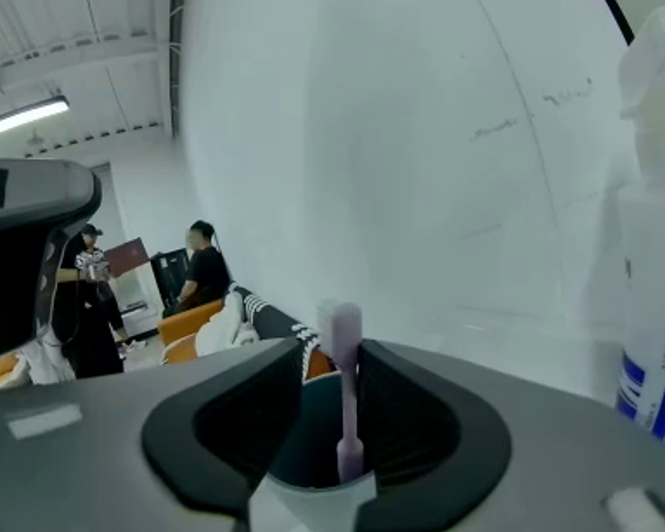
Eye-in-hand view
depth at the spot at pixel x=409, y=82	25.5 centimeters.
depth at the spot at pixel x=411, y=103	26.6 centimeters.
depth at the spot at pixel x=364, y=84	30.9 centimeters.
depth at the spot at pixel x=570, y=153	15.9 centimeters.
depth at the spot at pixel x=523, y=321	25.1 centimeters.
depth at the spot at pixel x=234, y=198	121.3 centimeters.
